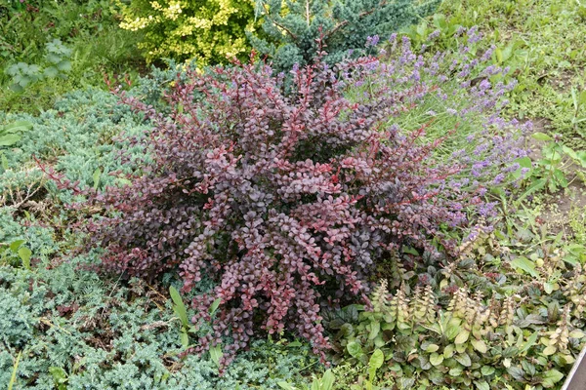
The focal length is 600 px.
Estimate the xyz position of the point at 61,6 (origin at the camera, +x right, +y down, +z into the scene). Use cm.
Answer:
(-214, -174, 552)

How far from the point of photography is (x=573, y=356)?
9.92 feet

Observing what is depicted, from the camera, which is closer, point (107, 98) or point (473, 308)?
point (473, 308)

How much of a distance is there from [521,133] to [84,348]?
3387 mm

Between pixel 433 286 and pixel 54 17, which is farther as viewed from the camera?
pixel 54 17

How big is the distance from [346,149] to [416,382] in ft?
4.19

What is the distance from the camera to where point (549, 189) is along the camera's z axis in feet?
13.9

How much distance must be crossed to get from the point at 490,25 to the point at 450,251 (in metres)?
3.14

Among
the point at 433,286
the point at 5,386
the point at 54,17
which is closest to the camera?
the point at 5,386

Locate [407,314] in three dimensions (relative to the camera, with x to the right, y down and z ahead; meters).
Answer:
(0.59, 0.62, 3.09)

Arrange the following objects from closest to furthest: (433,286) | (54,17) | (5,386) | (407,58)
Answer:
(5,386) → (433,286) → (407,58) → (54,17)

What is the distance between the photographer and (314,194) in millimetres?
3201

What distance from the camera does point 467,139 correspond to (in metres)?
4.01

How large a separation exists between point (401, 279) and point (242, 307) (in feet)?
3.13

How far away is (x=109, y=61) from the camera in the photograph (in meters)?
4.98

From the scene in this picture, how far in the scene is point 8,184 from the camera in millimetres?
3621

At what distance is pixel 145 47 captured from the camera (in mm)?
4879

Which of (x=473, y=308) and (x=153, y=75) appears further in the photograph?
(x=153, y=75)

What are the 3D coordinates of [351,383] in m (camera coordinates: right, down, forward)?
(0.29, 0.96, 3.04)

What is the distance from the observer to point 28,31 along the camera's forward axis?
17.1 feet

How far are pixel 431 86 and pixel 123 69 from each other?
8.25 feet

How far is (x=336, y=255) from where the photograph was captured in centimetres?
288

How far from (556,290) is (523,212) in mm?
735
